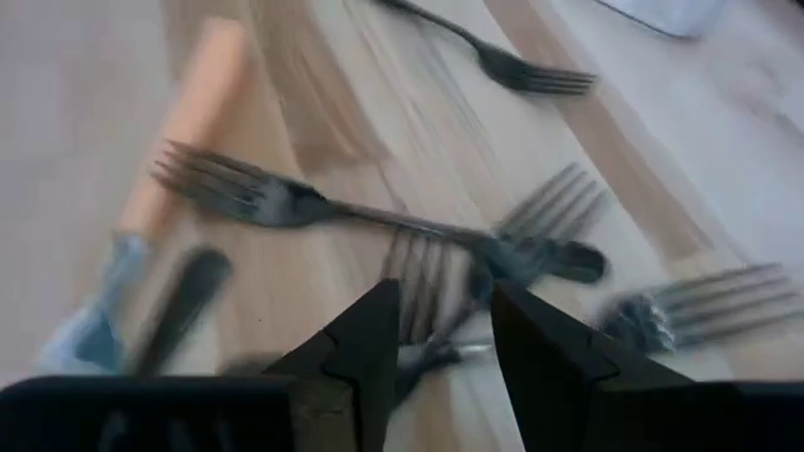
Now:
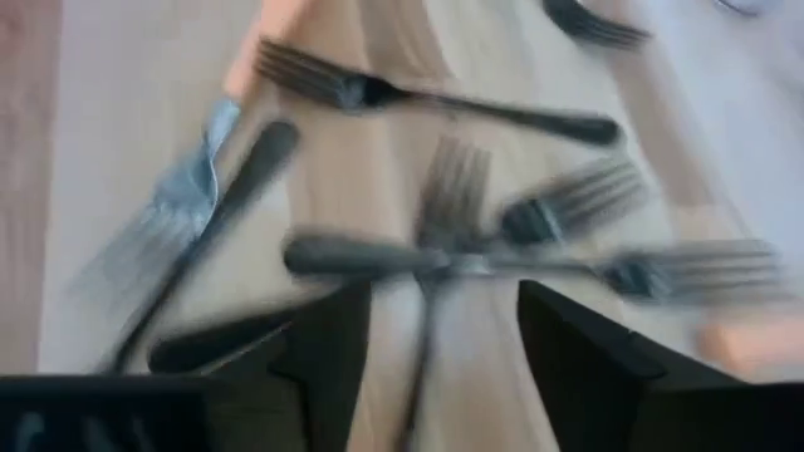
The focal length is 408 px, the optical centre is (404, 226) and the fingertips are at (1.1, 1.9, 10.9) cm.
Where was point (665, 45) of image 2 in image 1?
[614, 84]
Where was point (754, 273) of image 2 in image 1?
[770, 306]
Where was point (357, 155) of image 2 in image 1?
[297, 276]
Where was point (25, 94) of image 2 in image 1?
out of view
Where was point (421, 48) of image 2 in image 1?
[353, 132]
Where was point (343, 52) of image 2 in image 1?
[267, 153]
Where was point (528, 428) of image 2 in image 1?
out of view
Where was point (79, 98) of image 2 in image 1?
out of view
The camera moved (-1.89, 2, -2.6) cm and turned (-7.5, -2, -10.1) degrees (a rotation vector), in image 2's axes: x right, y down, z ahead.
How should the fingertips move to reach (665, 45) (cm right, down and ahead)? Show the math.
In image 1: (614, 84)
Lens distortion: small
Without the rotation = (614, 84) rotated by (7.5, 2, 10.1) degrees = (672, 62)
Shift in y = 62 - 45 = 17 px
Pixels from centre = 62 - 226 = -164 px
Depth = (focal length * move down - pixels from centre * move ahead) / shift = (408 * 2 - (-164) * (-2.6)) / 17 = (816 - 426.4) / 17 = 389.6 / 17 = 22.9 cm
Right of the camera ≈ 14.9 cm
Down from the camera ≈ -10.3 cm
Offset = (right, down, depth) - fingertips = (14.9, -10.3, 22.9) - (1.1, 1.9, 10.9) = (13.8, -12.2, 12.0) cm
Between the fingers? no
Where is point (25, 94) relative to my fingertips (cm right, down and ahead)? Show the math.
In image 1: out of view, so can't triangulate
Depth by eye ≈ 16.2 cm
Right of the camera ≈ -15.3 cm
Down from the camera ≈ -5.3 cm
Offset = (right, down, depth) - fingertips = (-15.3, -5.3, 16.2) - (1.1, 1.9, 10.9) = (-16.4, -7.2, 5.3) cm
Between the fingers? no
